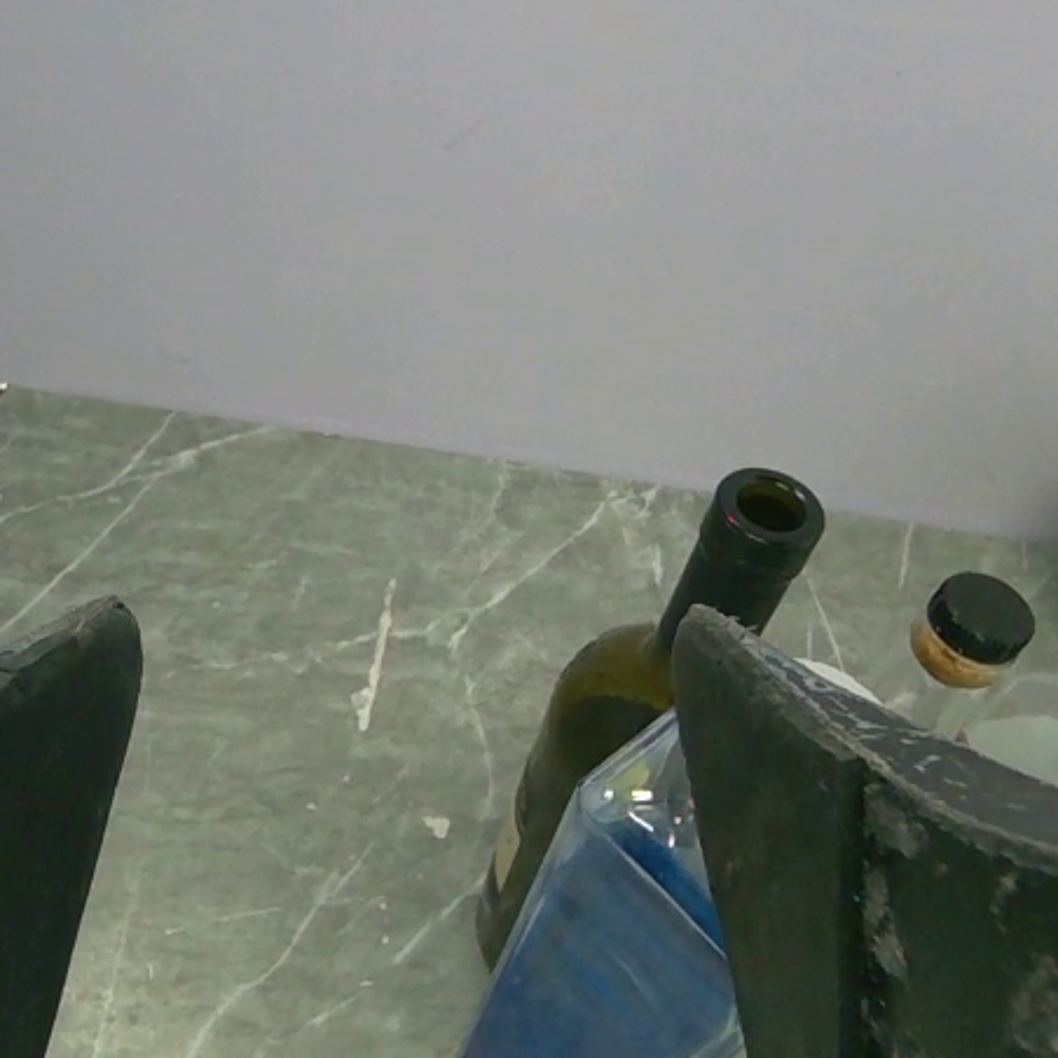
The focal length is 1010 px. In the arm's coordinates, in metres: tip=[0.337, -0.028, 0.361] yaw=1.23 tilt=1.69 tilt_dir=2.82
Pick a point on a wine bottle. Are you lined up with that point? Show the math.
Wine bottle: pixel (759, 520)
Spot straight below the gripper: below the picture
Gap right in the picture ≈ 0.099 m
Gap up in the picture ≈ 0.098 m
Picture right, in the arm's axes = (cos(yaw), sin(yaw)) = (cos(1.23), sin(1.23)) = (0.334, 0.942)
Picture up, in the arm's axes = (-sin(yaw), cos(yaw)) = (-0.942, 0.334)
Move = gap right × picture right + gap up × picture up = 0.099 × (0.334, 0.942) + 0.098 × (-0.942, 0.334) = (-0.059, 0.126) m
New position = tip + move = (0.337, -0.028) + (-0.059, 0.126) = (0.278, 0.098) m
Distance to move = √((-0.059)² + 0.126²) = 0.139 m
Lined up (within 0.02 m)? 0.139 ≥ 0.02, so no
